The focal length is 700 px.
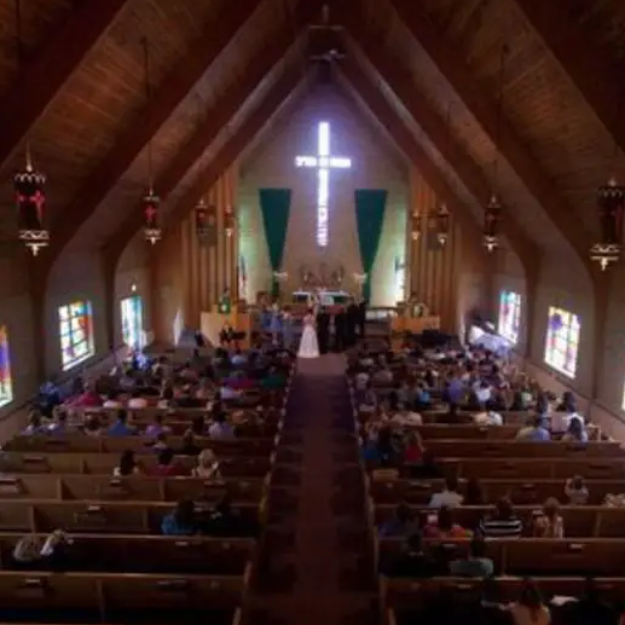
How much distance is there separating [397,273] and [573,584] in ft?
64.5

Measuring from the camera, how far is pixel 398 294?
2578cm

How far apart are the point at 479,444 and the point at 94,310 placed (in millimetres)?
10711

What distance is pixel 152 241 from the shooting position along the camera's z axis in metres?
12.9

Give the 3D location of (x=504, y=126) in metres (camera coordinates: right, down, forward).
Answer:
(3.34, -3.23, 12.27)

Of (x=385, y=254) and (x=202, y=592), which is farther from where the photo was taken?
(x=385, y=254)

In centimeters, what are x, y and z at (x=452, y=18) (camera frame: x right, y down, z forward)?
(219, -458, 1110)

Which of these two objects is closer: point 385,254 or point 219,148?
point 219,148

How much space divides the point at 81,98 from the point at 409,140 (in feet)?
35.4

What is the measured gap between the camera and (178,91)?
11.9 meters

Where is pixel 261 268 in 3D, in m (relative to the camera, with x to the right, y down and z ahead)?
(-1.86, -1.59, 25.96)

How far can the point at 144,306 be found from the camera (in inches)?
850

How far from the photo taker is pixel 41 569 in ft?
22.5

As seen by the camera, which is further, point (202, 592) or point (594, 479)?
point (594, 479)

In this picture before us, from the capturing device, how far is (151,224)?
1208 centimetres

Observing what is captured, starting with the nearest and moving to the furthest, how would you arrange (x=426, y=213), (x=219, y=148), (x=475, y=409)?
(x=475, y=409), (x=219, y=148), (x=426, y=213)

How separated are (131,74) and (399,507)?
7.87 m

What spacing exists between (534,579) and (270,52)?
11545mm

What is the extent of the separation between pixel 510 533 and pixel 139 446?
5.51 meters

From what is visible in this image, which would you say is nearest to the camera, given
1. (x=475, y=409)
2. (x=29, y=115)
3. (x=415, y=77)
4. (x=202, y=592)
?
(x=202, y=592)

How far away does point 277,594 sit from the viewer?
7643mm

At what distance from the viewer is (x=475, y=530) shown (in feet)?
25.3

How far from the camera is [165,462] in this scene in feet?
29.4
